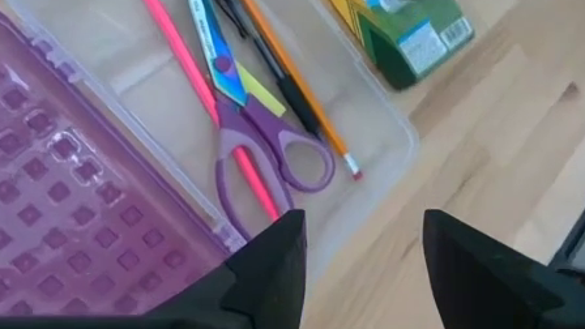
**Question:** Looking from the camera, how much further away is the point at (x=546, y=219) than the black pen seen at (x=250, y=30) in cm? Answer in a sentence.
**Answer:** Along the optical axis, the point at (x=546, y=219) is offset behind the black pen seen at (x=250, y=30) by 7.8 centimetres.

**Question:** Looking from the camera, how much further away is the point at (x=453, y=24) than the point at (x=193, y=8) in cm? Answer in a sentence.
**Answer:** Along the optical axis, the point at (x=453, y=24) is offset behind the point at (x=193, y=8) by 4.7 centimetres.

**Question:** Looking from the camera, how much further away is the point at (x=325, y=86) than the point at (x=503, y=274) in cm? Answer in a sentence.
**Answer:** Along the optical axis, the point at (x=325, y=86) is offset behind the point at (x=503, y=274) by 21.8 centimetres.

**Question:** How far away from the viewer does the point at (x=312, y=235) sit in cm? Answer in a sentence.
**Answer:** In camera coordinates, the point at (x=312, y=235) has a depth of 27.5 centimetres.

